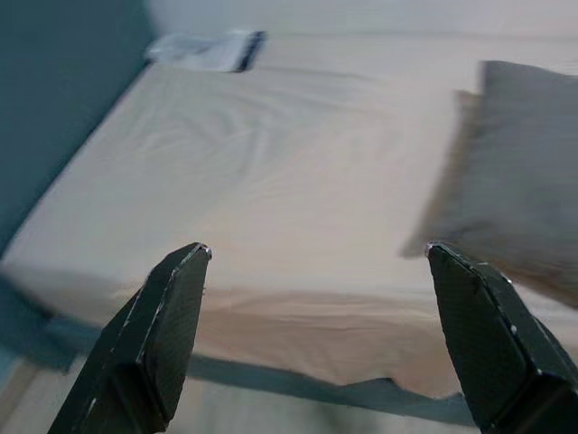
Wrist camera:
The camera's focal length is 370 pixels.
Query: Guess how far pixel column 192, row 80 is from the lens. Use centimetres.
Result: 91.3 cm
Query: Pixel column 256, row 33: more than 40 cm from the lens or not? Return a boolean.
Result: true
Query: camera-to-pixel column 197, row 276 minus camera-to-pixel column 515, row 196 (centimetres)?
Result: -34.5 cm
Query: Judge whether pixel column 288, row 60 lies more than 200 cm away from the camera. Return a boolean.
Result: false
